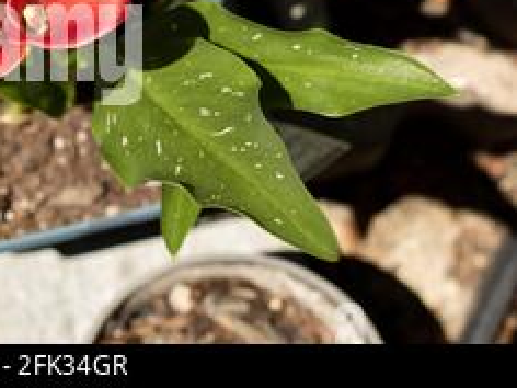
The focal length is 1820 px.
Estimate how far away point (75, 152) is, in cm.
100.6
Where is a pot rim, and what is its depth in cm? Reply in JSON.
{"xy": [290, 272], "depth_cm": 99.0}
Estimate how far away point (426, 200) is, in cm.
117.4
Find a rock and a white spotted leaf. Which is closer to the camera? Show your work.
Rock: at (434, 255), depth ≈ 116.0 cm
White spotted leaf: at (209, 141), depth ≈ 78.1 cm
Depths: 78.1 < 116.0
Closer to the camera: white spotted leaf
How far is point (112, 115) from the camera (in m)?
0.823
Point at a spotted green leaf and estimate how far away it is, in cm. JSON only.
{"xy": [323, 64], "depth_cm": 80.9}
